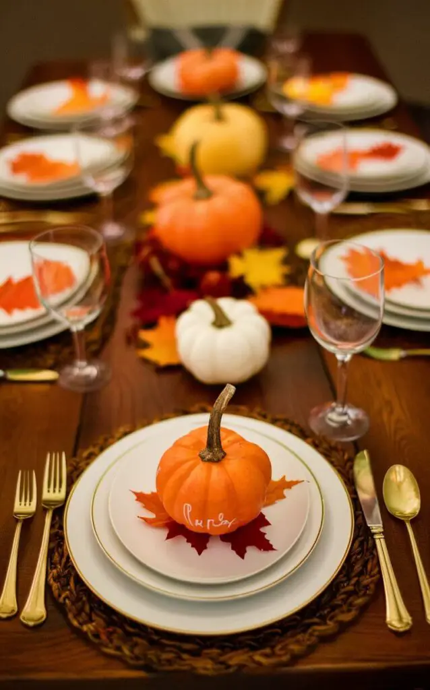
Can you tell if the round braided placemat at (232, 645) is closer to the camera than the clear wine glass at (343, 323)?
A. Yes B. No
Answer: A.
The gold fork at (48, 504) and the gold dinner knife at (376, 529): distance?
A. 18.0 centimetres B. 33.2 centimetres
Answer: B.
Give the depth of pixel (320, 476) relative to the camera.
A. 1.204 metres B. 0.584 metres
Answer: A.
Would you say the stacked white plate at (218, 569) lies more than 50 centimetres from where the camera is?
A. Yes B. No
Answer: A.
